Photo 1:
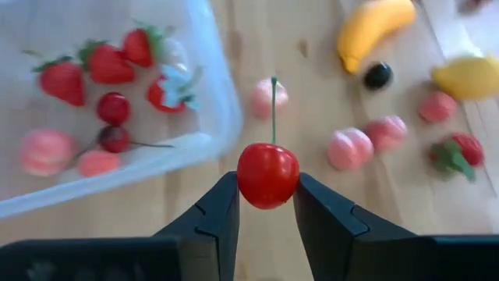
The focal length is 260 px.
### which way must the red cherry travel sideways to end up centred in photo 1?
right

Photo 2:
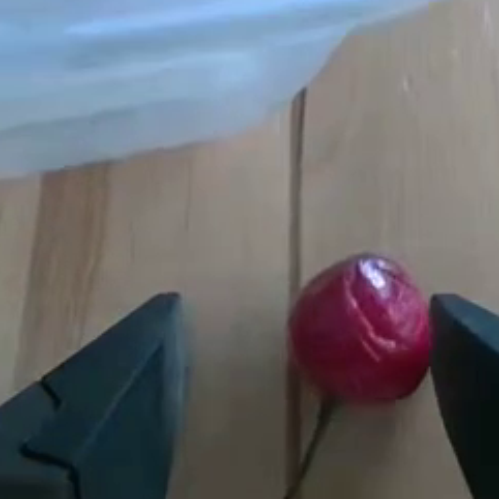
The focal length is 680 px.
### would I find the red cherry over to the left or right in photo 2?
right

